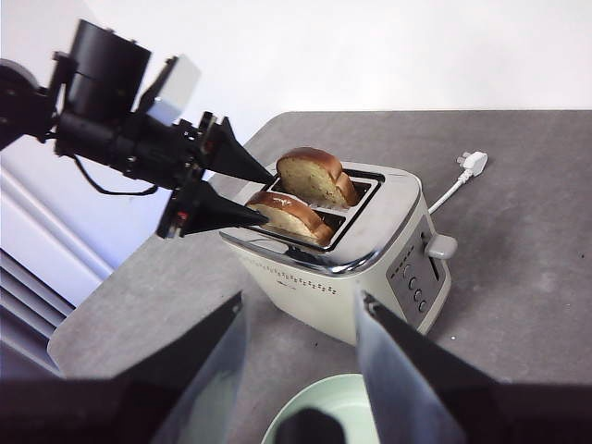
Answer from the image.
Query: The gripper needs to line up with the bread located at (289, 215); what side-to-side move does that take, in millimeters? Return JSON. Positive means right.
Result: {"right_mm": -15}
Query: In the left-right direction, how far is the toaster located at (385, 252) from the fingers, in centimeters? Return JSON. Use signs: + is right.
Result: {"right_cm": 7.7}
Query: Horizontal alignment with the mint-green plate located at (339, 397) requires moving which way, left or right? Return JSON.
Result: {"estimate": "right"}
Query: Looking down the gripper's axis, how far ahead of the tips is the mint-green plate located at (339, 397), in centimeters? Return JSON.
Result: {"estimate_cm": 26.3}
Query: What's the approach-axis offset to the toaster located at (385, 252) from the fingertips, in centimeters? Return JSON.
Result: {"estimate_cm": 25.3}
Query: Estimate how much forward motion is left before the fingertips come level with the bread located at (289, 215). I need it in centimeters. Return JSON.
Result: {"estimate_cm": 29.9}
